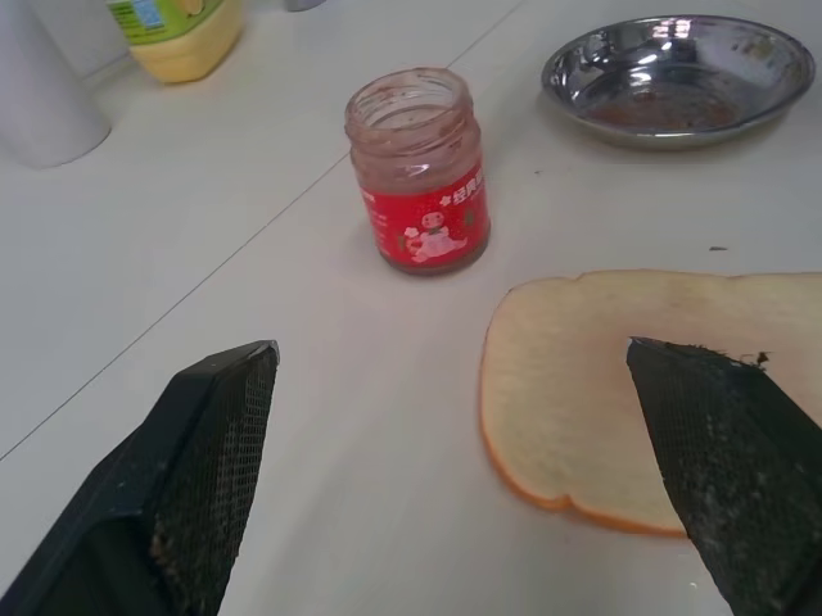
grip width for the jam jar near (420, 175): 5.2 centimeters
Distance (the bread near (578, 398), the jam jar near (420, 175)): 10.4 centimeters
the jam jar near (420, 175) measured length: 9.0 centimeters
